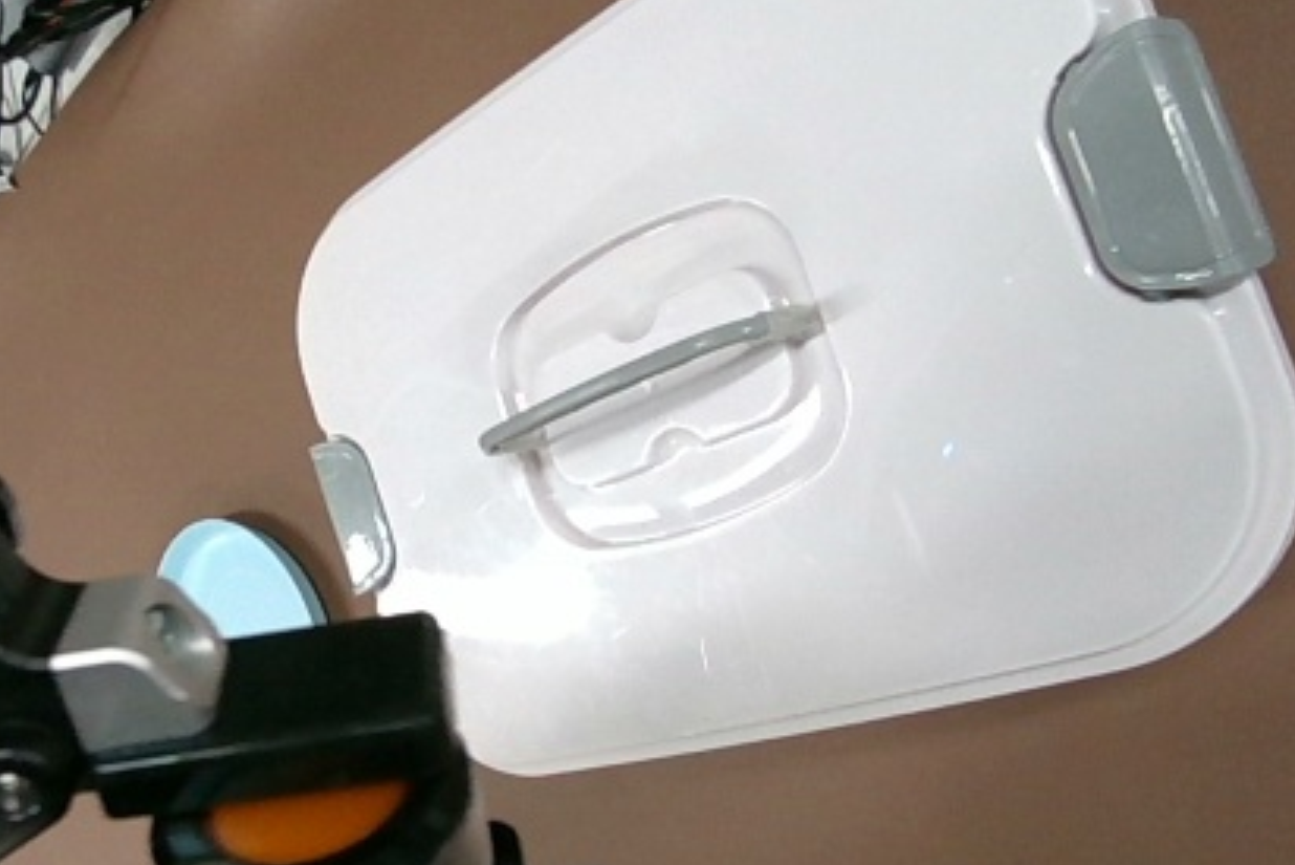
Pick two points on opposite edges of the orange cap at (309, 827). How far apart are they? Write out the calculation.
True size ≈ 1.9 cm
Edge pixels: (216, 841), (394, 815)
Apparent size = √((394 - 216)² + (841 - 815)²) = 180 px
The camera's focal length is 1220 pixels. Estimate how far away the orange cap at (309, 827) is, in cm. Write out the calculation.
Depth = focal length × true size / apparent size = 1220 × 1.9 / 180 = 12.9 cm
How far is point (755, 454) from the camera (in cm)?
38.0
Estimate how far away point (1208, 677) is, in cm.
43.9
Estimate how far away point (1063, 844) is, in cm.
48.1
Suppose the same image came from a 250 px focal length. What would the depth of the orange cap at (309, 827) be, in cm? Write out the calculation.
Depth = focal length × true size / apparent size = 250 × 1.9 / 180 = 2.6 cm
